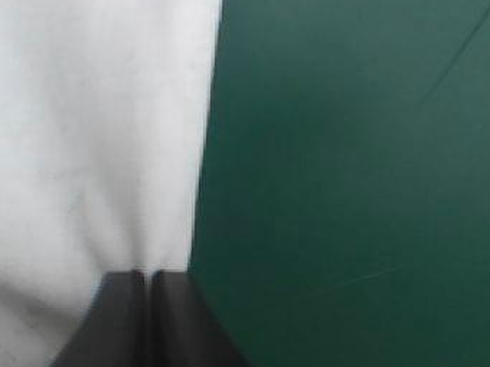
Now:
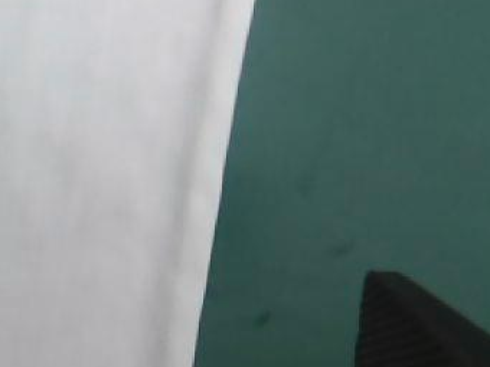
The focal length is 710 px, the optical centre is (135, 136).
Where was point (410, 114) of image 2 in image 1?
out of view
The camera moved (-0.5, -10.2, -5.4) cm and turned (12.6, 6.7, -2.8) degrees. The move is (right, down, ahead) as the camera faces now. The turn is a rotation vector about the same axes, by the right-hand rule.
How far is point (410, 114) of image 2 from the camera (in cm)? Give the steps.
Match in image 1: out of view, so can't triangulate
Depth by eye ≈ 23.0 cm
